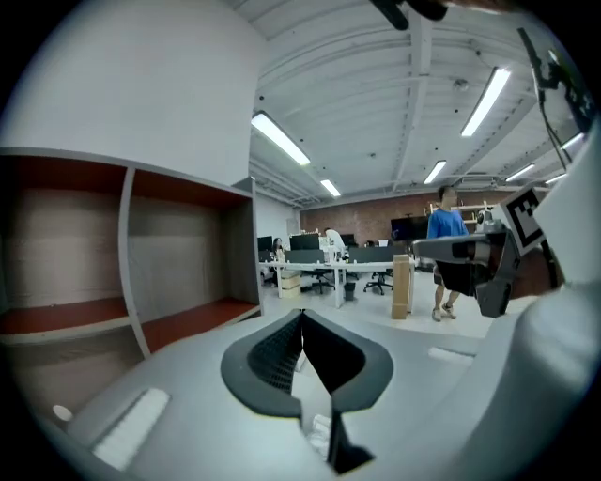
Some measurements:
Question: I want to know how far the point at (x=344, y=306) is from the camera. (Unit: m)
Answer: 2.245 m, roughly.

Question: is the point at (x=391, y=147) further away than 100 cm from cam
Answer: Yes.

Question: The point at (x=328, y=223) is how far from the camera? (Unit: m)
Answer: That's 5.134 m.

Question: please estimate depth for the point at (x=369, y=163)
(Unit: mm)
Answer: I'd say 2903 mm.

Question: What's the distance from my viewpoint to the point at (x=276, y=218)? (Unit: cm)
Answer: I'd estimate 482.2 cm.

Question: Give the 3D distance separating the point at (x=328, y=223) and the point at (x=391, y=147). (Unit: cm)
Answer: Approximately 324.0 cm.

